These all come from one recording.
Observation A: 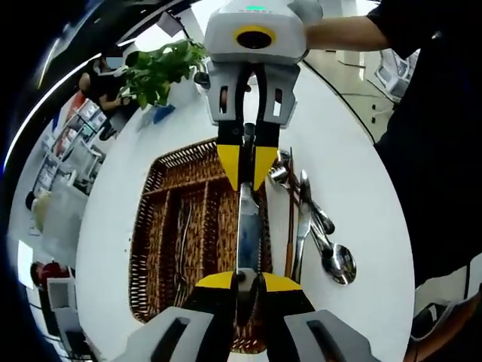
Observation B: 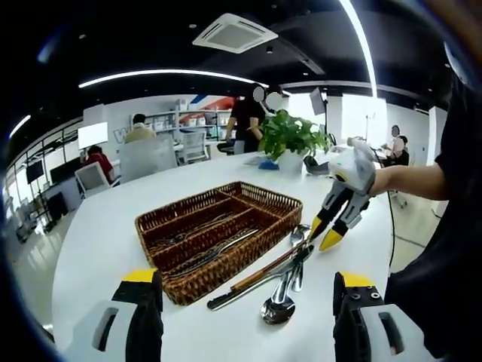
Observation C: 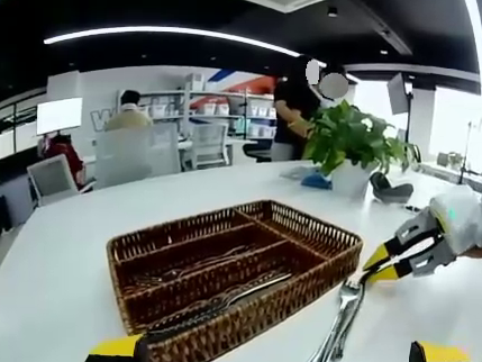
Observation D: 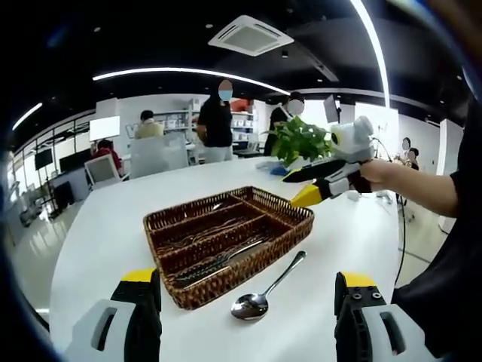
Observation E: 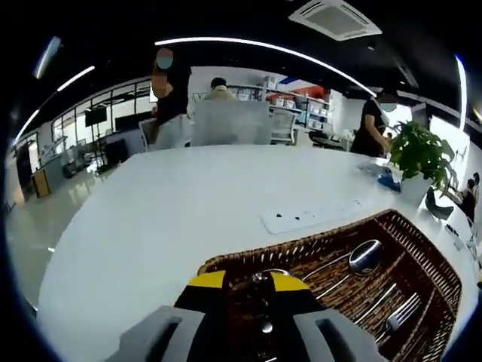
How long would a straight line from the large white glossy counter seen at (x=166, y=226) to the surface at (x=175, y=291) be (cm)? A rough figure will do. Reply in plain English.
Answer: From the large white glossy counter seen at (x=166, y=226) to the surface at (x=175, y=291) it is 13cm.
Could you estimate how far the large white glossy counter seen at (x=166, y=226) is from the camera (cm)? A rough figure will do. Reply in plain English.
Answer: The distance from the camera to the large white glossy counter seen at (x=166, y=226) comes out to 24cm.
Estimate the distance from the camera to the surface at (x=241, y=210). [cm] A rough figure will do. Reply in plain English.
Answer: The surface at (x=241, y=210) lies at roughly 30cm from the camera.
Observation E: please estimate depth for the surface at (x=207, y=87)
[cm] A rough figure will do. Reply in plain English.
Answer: The surface at (x=207, y=87) has a depth from the camera of 344cm.
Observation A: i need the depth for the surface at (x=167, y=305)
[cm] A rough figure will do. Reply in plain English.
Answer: The depth of the surface at (x=167, y=305) is 19cm.
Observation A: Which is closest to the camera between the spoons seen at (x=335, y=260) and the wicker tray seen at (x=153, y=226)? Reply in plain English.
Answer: Of the spoons seen at (x=335, y=260) and the wicker tray seen at (x=153, y=226), the camera is closer to the spoons.
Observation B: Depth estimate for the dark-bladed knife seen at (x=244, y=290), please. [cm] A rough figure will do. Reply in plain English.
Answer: The estimated depth of the dark-bladed knife seen at (x=244, y=290) from the camera is 21cm.
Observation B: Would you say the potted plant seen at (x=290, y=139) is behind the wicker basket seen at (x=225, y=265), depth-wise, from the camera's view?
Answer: yes
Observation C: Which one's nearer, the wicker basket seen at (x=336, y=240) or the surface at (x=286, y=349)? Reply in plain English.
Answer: Comparing how far the wicker basket seen at (x=336, y=240) and the surface at (x=286, y=349) are from the camera, the nearer is the surface at (x=286, y=349).
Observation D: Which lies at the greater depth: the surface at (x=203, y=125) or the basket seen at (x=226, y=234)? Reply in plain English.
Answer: Given the surface at (x=203, y=125) and the basket seen at (x=226, y=234), the farther one from the lens is the surface at (x=203, y=125).
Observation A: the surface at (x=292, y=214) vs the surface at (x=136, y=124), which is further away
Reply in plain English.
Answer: Depth comparison of the surface at (x=292, y=214) and the surface at (x=136, y=124): the farther is the surface at (x=136, y=124).
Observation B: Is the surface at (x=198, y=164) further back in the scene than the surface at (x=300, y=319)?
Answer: yes
